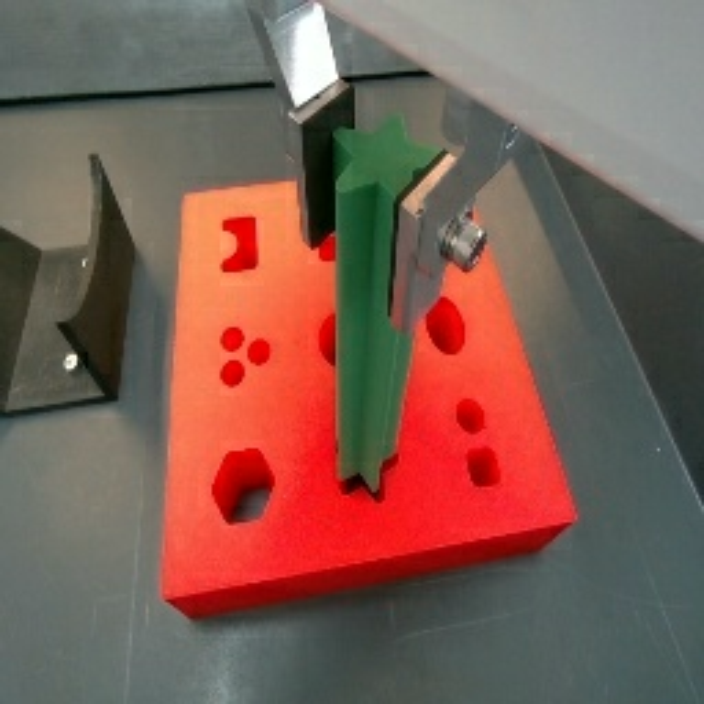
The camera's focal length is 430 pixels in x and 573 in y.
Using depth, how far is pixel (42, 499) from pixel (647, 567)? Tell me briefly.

About 15.8 inches, straight-line.

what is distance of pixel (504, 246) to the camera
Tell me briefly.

15.4 inches, roughly.

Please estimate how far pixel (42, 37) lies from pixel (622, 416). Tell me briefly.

About 24.1 inches, straight-line.

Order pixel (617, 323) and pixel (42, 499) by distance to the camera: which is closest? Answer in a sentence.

I'd say pixel (42, 499).

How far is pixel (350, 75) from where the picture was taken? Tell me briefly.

About 19.0 inches.

